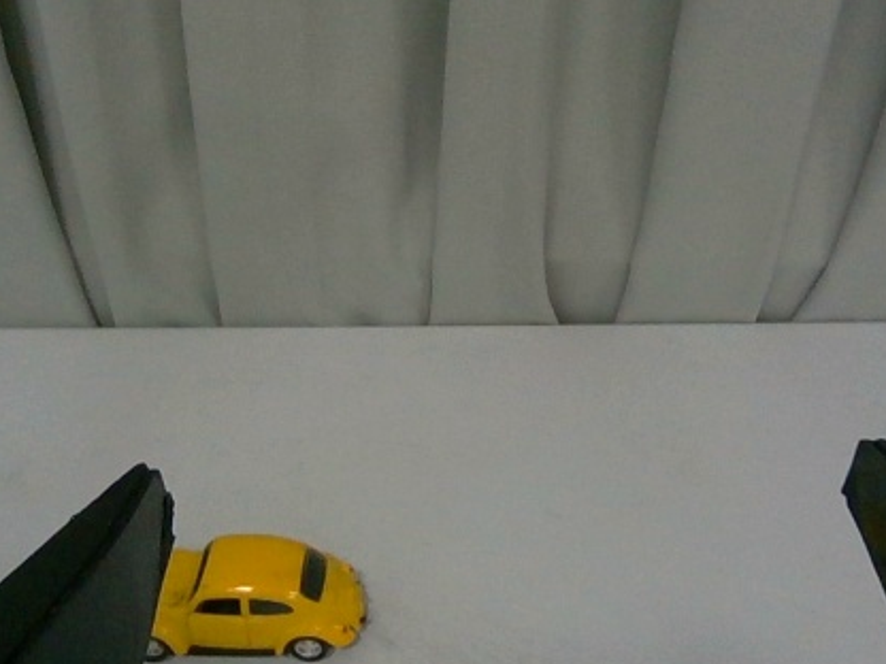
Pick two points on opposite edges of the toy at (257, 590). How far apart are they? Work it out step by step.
Real span ≈ 5.1 cm
Edges: (257, 535), (257, 654)
Apparent span = 654 − 535 = 119 px
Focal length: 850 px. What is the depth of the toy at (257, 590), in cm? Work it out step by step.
Depth = focal length × real span ÷ apparent span = 850 × 5.1 ÷ 119 = 36.4 cm
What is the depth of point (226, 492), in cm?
46.4
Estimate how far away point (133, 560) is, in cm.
9.0
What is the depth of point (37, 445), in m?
0.498
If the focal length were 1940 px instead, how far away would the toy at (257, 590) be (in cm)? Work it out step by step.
Depth = focal length × real span ÷ apparent span = 1940 × 5.1 ÷ 119 = 83.1 cm
